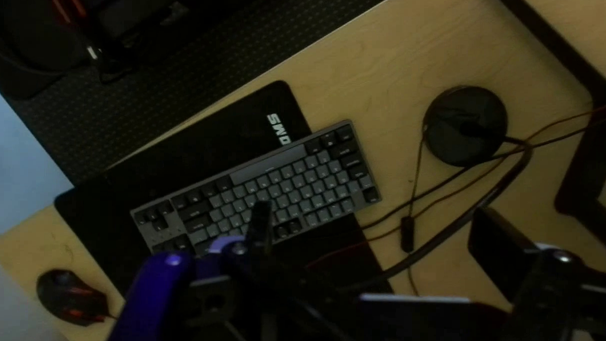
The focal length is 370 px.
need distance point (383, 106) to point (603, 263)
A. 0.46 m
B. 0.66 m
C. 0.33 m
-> A
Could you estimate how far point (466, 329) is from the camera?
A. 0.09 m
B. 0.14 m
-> A
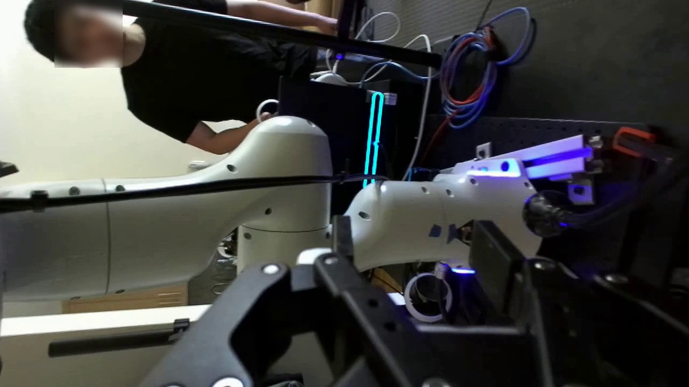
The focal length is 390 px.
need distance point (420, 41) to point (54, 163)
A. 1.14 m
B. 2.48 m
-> B
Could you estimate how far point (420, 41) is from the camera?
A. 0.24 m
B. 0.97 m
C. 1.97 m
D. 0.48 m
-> B
